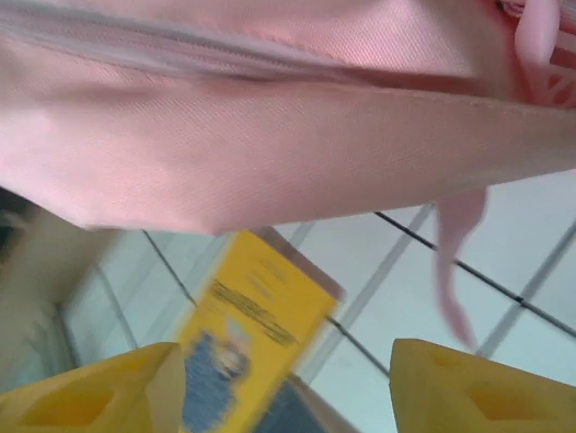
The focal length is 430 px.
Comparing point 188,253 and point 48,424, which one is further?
point 188,253

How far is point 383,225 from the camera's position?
15.13 inches

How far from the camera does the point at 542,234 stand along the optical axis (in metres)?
0.303

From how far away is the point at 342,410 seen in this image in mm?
345

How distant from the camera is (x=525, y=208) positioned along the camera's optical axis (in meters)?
0.316

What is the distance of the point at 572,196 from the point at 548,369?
0.117m

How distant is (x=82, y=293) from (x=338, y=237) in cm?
46.8

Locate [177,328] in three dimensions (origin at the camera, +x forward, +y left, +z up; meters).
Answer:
(0.502, 0.128, -0.129)

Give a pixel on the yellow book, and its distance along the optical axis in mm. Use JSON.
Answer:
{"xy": [240, 359], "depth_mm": 410}

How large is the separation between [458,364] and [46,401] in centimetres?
6.9

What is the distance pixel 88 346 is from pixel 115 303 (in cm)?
7.5

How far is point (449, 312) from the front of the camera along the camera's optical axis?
32.3cm

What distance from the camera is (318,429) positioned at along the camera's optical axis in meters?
0.343

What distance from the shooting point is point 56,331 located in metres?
0.673

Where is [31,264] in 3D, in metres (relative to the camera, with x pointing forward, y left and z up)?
(0.663, 0.401, -0.075)

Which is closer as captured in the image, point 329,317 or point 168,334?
point 329,317

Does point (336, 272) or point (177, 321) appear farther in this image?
point (177, 321)

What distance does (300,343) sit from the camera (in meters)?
0.379
